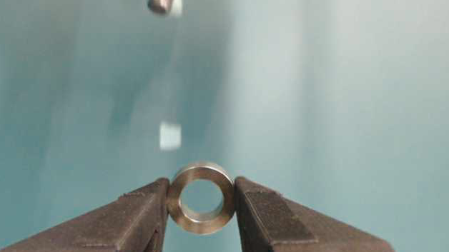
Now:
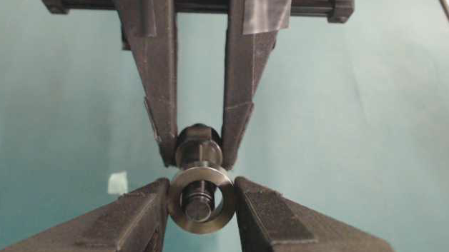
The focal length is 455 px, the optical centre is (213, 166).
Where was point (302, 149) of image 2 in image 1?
out of view
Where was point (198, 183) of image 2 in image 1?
moved
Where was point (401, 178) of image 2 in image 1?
out of view
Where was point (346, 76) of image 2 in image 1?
out of view
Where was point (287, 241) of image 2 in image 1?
on the gripper
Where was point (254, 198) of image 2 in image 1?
on the gripper
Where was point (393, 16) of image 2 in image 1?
out of view
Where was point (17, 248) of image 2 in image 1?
on the gripper
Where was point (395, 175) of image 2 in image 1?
out of view
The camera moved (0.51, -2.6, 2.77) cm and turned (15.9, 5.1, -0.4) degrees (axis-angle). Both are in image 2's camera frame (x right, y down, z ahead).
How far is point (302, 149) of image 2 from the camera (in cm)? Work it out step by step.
Same point in image 1: out of view, so can't triangulate
Estimated depth ≈ 28.9 cm
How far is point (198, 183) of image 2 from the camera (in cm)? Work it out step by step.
Same point in image 1: it moved, so can't triangulate
Estimated depth ≈ 15.2 cm
